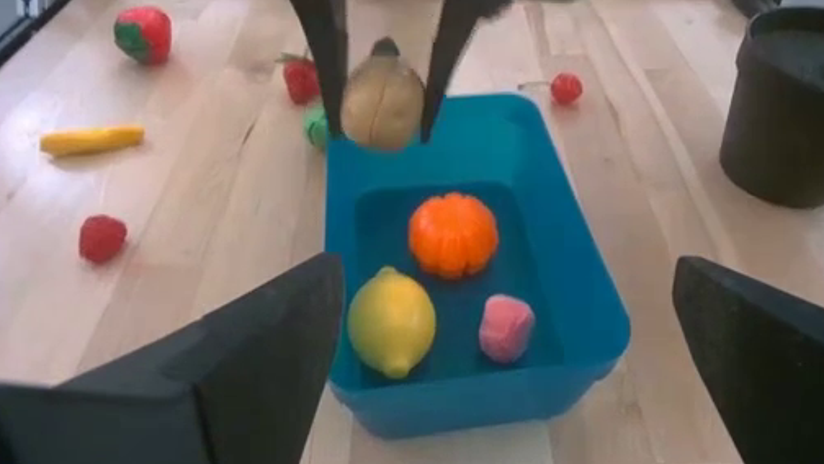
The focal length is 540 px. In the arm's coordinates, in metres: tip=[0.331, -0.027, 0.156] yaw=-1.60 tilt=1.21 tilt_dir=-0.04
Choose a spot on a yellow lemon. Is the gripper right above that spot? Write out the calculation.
Yellow lemon: pixel (391, 319)
Where the gripper would land: below the image
Gap right in the image ~ -0.037 m
Gap up in the image ~ 0.082 m
Image right, in the arm's axes = (cos(yaw), sin(yaw)) = (cos(-1.60), sin(-1.60)) = (-0.029, -1.000)
Image up, in the arm's axes = (-sin(yaw), cos(yaw)) = (1.000, -0.029)
Move = gap right * image right + gap up * image up = -0.037 * (-0.029, -1.000) + 0.082 * (1.000, -0.029) = (0.083, 0.035) m
Target = tip + move = (0.331, -0.027) + (0.083, 0.035) = (0.414, 0.008) m
Distance to move = sqrt(0.083**2 + 0.035**2) = 0.090 m
Lined up (within 0.02 m)? 0.090 >= 0.02, so no
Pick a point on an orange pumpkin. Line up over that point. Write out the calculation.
Orange pumpkin: pixel (455, 232)
Where the gripper would land: below the image
Gap right in the image ~ -0.008 m
Gap up in the image ~ 0.143 m
Image right, in the arm's axes = (cos(yaw), sin(yaw)) = (cos(-1.60), sin(-1.60)) = (-0.029, -1.000)
Image up, in the arm's axes = (-sin(yaw), cos(yaw)) = (1.000, -0.029)
Move = gap right * image right + gap up * image up = -0.008 * (-0.029, -1.000) + 0.143 * (1.000, -0.029) = (0.143, 0.004) m
Target = tip + move = (0.331, -0.027) + (0.143, 0.004) = (0.474, -0.023) m
Distance to move = sqrt(0.143**2 + 0.004**2) = 0.143 m
Lined up already (within 0.02 m)? 0.143 >= 0.02, so no
